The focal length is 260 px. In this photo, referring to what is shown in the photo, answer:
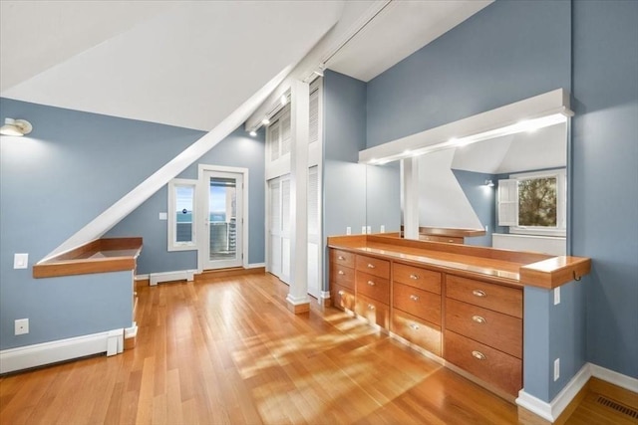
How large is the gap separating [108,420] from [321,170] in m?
3.11

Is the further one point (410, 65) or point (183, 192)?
point (183, 192)

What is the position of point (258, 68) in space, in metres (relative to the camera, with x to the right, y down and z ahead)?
(-0.54, -1.29, 2.29)

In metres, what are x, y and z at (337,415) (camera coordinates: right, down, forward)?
(0.12, 1.32, 1.66)

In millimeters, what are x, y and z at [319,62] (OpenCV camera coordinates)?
(6, -1755, 2982)

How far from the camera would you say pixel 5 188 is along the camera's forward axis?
1999 mm

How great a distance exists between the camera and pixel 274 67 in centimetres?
239

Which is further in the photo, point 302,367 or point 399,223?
point 399,223

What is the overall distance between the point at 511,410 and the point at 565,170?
5.94 feet

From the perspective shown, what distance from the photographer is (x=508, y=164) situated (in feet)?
8.05

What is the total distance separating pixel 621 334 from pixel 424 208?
1.86m

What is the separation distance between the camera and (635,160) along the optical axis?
1729mm

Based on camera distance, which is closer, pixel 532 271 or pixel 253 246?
pixel 532 271

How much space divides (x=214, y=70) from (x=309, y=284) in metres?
3.12

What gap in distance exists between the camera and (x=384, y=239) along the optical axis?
11.7ft

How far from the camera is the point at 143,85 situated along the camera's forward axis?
196cm

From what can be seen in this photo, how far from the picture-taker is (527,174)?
231cm

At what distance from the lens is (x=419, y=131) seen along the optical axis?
3.13m

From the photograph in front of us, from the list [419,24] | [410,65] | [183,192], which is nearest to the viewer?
[419,24]

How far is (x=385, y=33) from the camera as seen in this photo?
9.39 feet

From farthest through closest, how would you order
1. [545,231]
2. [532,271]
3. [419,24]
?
[419,24] → [545,231] → [532,271]

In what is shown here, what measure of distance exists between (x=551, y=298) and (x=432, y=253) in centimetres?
132

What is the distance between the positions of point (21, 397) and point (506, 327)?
11.2 feet
